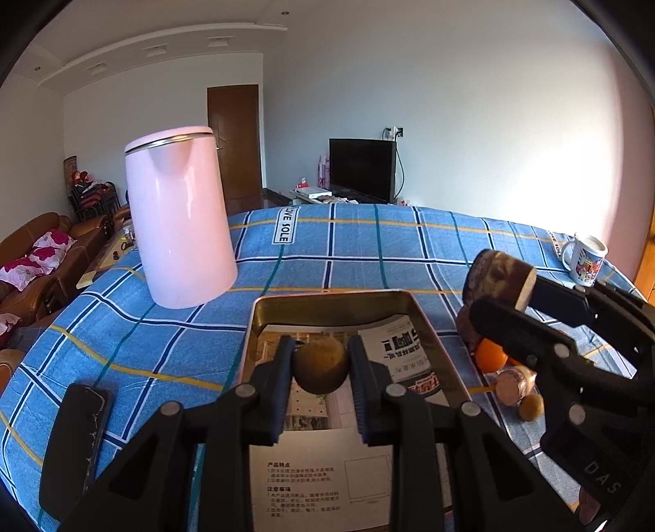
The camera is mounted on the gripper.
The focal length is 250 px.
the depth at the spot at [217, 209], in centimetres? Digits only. 28.4
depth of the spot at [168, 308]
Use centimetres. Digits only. 28.1
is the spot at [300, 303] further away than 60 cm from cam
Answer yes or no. no
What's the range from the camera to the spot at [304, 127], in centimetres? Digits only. 257.7
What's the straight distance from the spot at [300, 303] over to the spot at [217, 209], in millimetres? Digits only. 161
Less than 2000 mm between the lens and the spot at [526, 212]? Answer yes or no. yes
